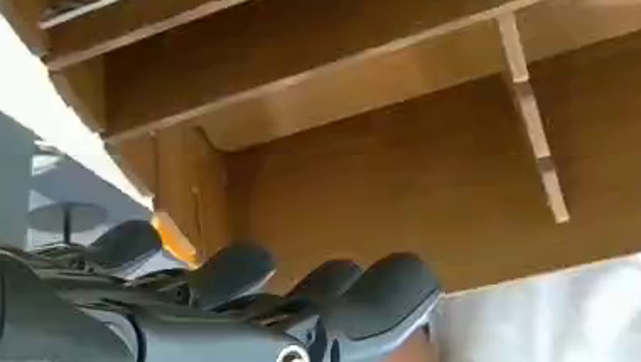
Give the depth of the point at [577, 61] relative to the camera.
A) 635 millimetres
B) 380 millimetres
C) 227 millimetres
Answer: C
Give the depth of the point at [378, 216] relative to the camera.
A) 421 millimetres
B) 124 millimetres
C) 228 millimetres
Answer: C
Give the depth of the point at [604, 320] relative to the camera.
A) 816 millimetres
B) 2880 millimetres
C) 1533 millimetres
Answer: A
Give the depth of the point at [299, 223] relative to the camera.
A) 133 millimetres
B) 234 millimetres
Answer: B
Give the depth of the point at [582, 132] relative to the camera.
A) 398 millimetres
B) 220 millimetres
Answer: B
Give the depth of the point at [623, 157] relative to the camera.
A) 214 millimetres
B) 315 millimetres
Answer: A
